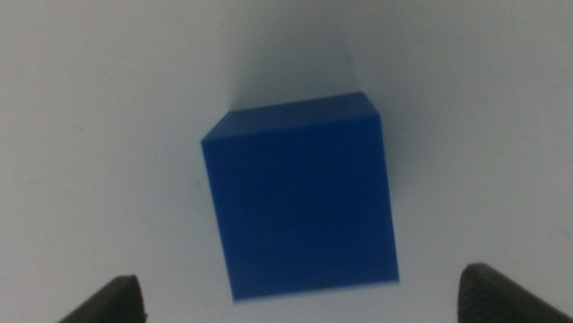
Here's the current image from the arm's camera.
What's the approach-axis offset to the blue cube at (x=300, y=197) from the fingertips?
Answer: Looks like 0.033 metres.
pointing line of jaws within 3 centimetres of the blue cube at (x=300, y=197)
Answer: Yep
